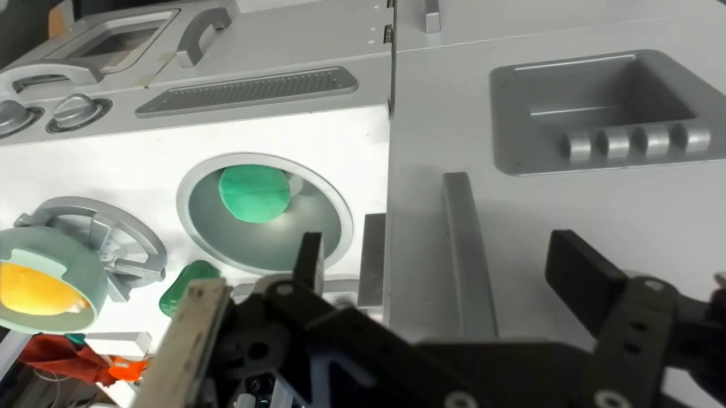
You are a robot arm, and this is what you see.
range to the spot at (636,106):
0.287 m
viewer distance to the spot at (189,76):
0.389 m
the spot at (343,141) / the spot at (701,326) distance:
0.241 m
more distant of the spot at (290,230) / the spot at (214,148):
The spot at (290,230)
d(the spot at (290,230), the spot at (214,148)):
0.120 m
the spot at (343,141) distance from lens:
0.313 m
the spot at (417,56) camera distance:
0.345 m
